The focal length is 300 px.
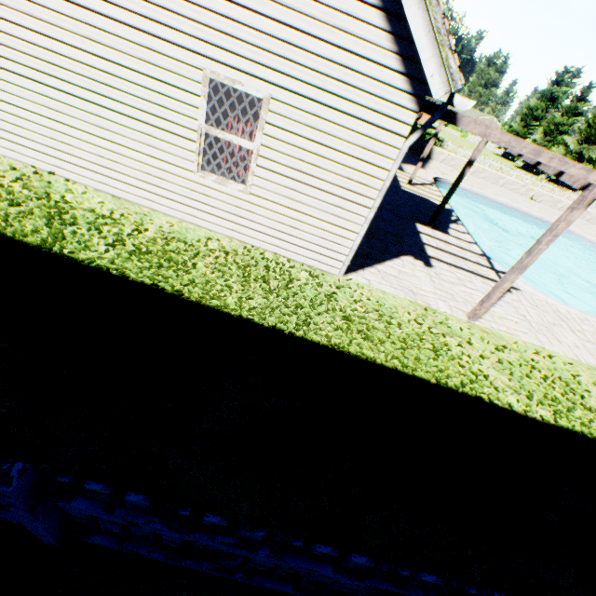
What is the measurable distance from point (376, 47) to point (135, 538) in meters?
5.68

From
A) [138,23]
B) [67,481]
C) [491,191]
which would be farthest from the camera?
[491,191]

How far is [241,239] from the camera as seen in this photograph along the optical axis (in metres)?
5.93

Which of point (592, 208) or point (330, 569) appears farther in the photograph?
point (592, 208)

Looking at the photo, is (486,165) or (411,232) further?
(486,165)

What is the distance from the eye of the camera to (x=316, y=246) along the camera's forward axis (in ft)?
19.0

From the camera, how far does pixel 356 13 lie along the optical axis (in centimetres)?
374

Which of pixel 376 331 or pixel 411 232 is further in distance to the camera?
pixel 411 232

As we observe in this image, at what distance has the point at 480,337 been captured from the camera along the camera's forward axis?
19.3 feet

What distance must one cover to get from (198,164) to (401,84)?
339cm

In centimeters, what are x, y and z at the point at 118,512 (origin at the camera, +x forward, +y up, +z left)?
(161, -116, 97)

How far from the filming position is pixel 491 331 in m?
6.51

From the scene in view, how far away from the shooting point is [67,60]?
451 centimetres

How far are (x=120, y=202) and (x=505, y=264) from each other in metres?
19.7

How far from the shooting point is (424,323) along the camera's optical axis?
5828 millimetres

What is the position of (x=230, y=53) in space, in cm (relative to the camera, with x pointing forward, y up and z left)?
(416, 342, 94)

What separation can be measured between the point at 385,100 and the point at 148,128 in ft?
12.4

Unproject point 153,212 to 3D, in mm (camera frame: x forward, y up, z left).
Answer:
(5762, 1647, 2800)

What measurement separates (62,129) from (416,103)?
581 cm

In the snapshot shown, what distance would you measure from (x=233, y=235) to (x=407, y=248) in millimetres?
5008

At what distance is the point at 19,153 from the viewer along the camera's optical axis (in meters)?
5.52

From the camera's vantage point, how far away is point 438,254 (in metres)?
8.72

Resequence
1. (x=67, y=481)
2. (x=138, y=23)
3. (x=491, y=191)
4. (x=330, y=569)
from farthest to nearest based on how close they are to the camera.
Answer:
(x=491, y=191), (x=138, y=23), (x=330, y=569), (x=67, y=481)
